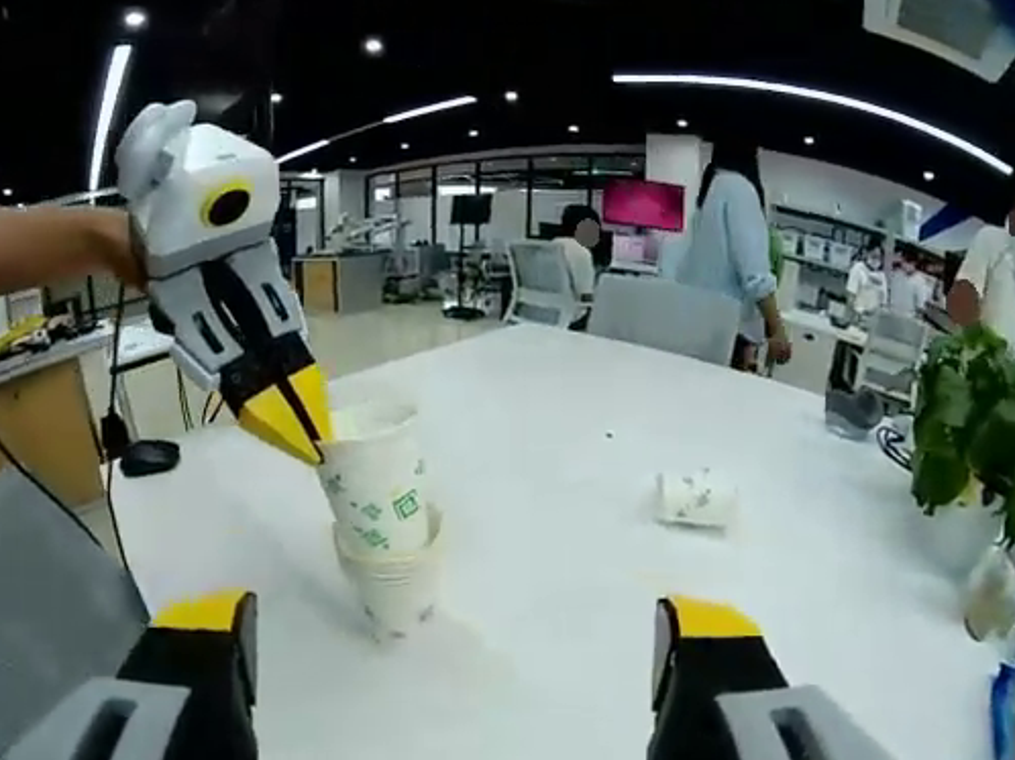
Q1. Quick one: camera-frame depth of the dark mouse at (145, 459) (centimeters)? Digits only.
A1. 47.9

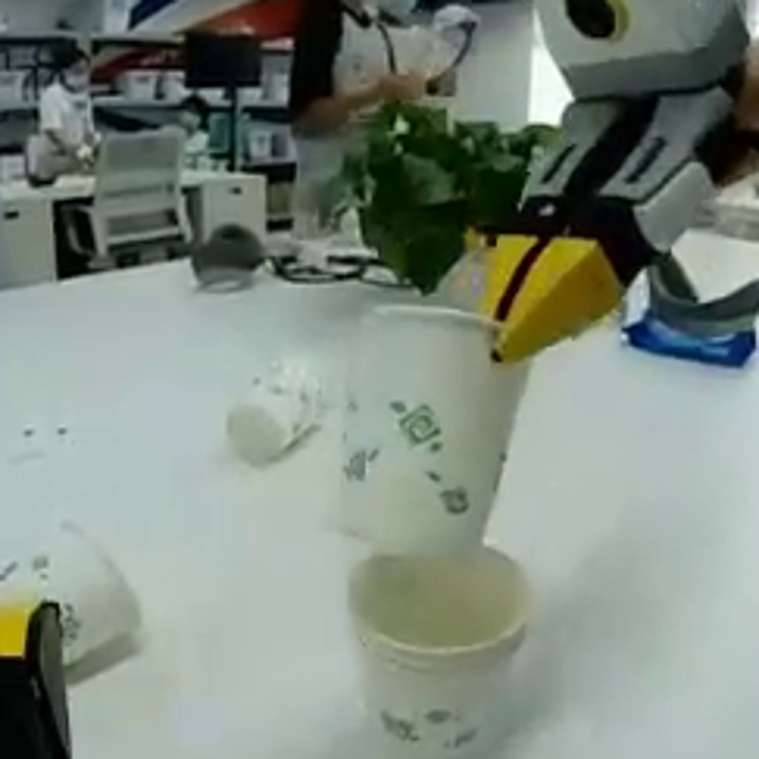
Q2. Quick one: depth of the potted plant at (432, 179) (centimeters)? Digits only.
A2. 81.9

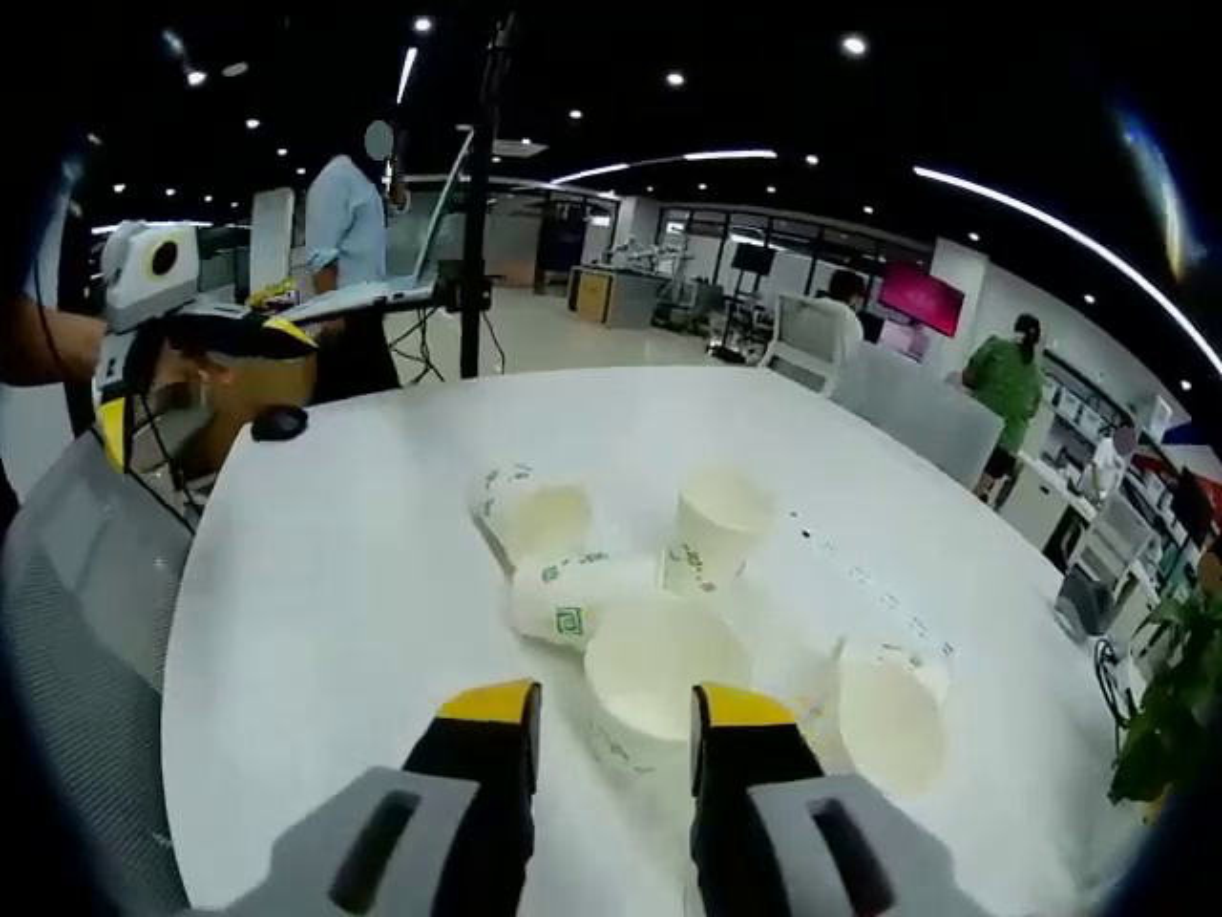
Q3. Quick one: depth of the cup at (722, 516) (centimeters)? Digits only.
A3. 25.6

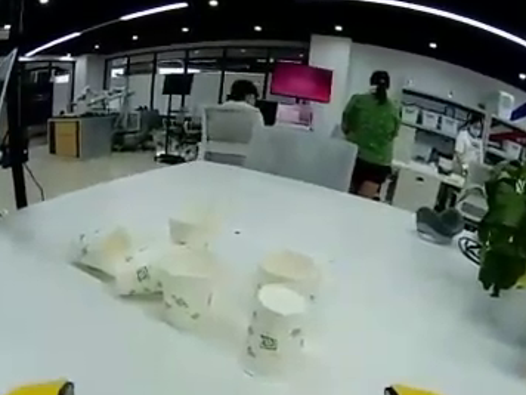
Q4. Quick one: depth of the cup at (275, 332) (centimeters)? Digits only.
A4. 28.4

